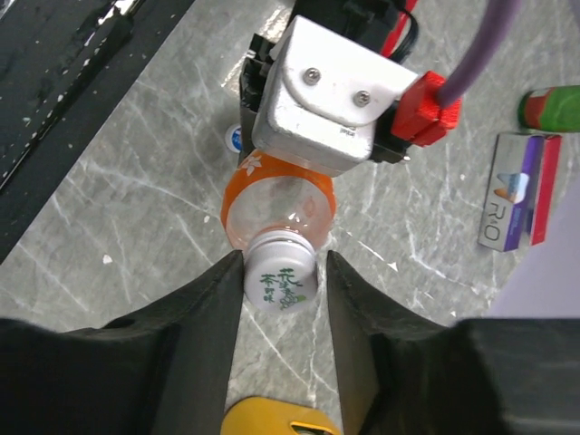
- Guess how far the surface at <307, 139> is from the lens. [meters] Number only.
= 0.123
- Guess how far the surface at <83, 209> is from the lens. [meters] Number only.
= 0.337
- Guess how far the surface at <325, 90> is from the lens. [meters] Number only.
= 0.123
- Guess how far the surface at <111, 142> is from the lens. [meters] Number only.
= 0.332
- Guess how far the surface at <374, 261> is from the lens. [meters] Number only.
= 0.519
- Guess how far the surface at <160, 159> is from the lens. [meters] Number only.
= 0.355
